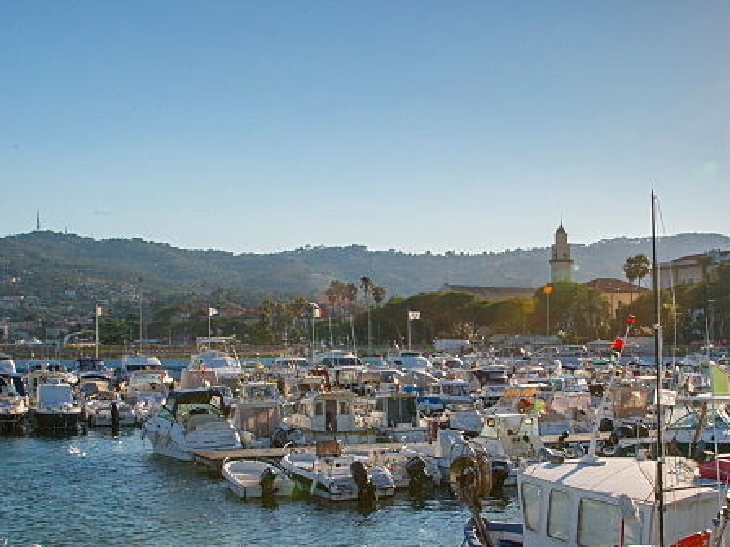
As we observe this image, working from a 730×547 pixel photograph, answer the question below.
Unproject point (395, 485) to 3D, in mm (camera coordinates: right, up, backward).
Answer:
(1056, -7390, -32187)

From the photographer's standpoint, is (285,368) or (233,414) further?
(285,368)

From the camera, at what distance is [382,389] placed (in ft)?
185

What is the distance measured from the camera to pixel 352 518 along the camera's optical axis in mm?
28958

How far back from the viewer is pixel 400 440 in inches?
1738

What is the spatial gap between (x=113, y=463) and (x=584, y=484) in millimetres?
32271

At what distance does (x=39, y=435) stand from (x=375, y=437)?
21.1 m

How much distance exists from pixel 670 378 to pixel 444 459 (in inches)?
897

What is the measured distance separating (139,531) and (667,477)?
17727 mm

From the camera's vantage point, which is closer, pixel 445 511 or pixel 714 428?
pixel 445 511

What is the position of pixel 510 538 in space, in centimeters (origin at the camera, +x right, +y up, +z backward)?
(315, -574, -1981)

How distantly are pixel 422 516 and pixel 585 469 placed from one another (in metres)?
14.4

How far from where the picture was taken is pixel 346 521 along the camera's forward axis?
2844 cm

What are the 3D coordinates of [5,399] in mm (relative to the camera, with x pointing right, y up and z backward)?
(-21004, -7612, -57261)

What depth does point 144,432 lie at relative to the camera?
49.5 meters

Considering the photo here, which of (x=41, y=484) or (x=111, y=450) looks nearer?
(x=41, y=484)

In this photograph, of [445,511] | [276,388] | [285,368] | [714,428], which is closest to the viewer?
[445,511]

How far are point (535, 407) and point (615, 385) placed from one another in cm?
381

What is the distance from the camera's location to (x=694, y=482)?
14946 mm

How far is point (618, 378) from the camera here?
1850 inches

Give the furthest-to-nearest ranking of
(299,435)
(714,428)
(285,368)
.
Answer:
(285,368) > (299,435) > (714,428)

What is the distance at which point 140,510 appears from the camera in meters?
31.1

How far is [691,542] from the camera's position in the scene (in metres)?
9.47
